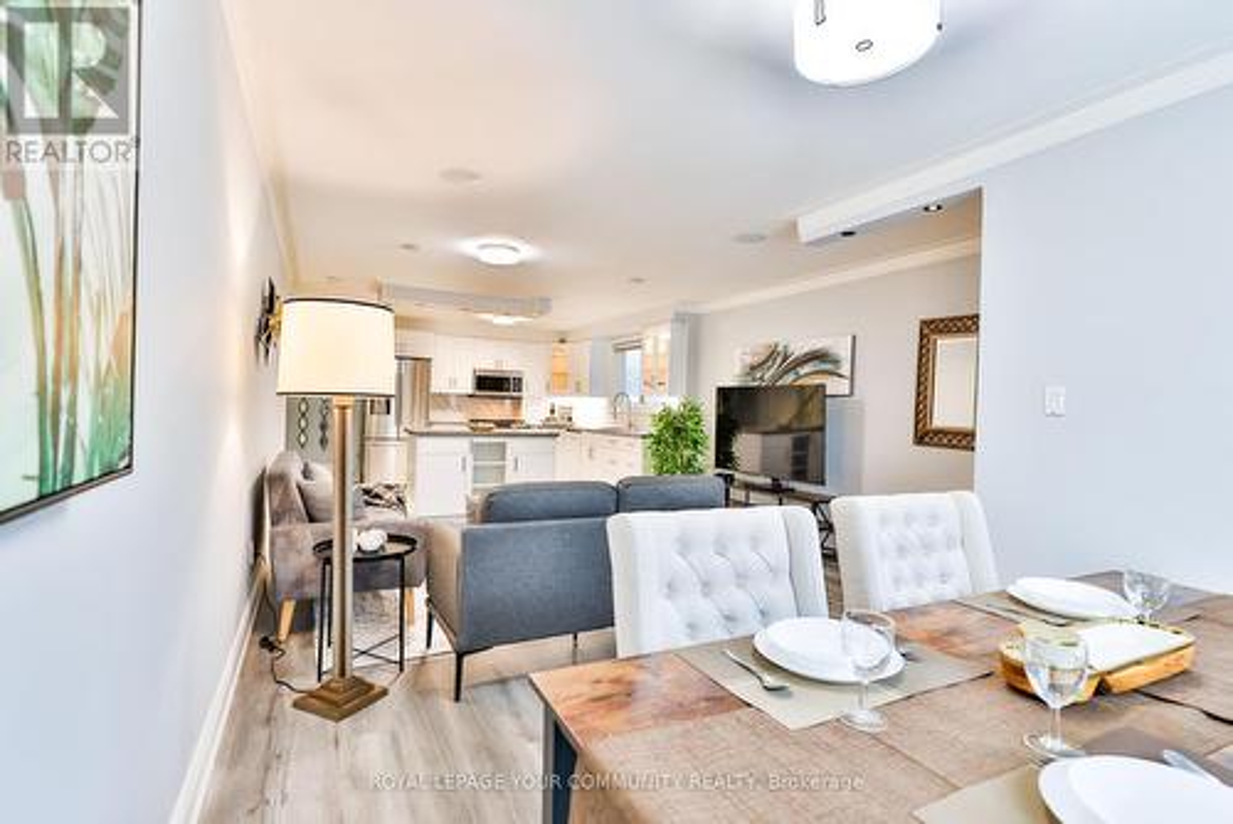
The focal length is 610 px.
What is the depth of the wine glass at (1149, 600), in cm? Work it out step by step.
Opposite edges: (1146, 572), (1146, 624)
True span ~ 12.0 cm
Span in the image = 624 - 572 = 52 px
Depth = focal length * true span / span in the image = 610 * 12.0 / 52 = 140.8 cm
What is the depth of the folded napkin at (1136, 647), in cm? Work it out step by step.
Opposite edges: (1091, 667), (1193, 637)
True span ~ 20.3 cm
Span in the image = sqrt((1193 - 1091)**2 + (667 - 637)**2) = 106 px
Depth = focal length * true span / span in the image = 610 * 20.3 / 106 = 116.8 cm
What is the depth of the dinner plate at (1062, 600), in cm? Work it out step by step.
Opposite edges: (1005, 591), (1134, 608)
True span ~ 31.0 cm
Span in the image = sqrt((1134 - 1005)**2 + (608 - 591)**2) = 130 px
Depth = focal length * true span / span in the image = 610 * 31.0 / 130 = 145.5 cm
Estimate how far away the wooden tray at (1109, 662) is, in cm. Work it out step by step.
Opposite edges: (998, 674), (1195, 645)
True span ~ 34.9 cm
Span in the image = sqrt((1195 - 998)**2 + (674 - 645)**2) = 199 px
Depth = focal length * true span / span in the image = 610 * 34.9 / 199 = 107.0 cm
